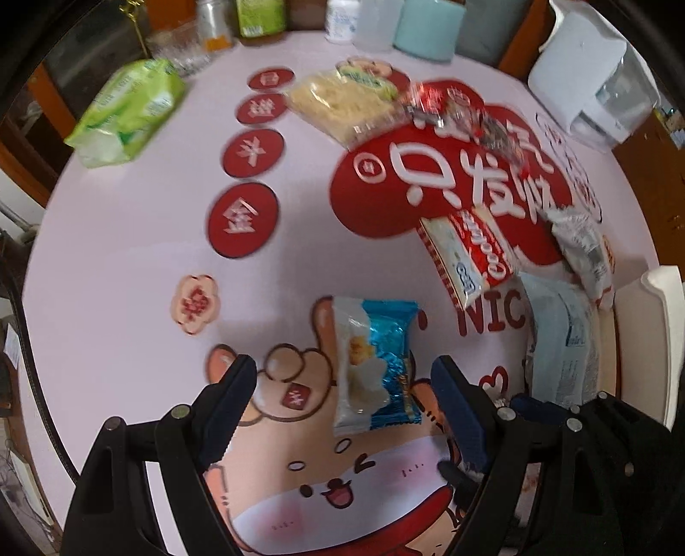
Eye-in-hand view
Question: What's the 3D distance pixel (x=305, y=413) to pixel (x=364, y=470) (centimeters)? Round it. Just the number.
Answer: 5

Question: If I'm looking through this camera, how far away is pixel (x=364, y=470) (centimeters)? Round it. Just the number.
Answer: 14

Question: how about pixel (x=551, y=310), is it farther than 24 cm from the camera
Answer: no

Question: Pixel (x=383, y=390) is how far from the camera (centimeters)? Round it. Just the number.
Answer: 13

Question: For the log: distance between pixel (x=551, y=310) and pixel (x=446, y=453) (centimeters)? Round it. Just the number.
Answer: 12

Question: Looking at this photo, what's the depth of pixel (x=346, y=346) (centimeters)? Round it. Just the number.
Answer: 14

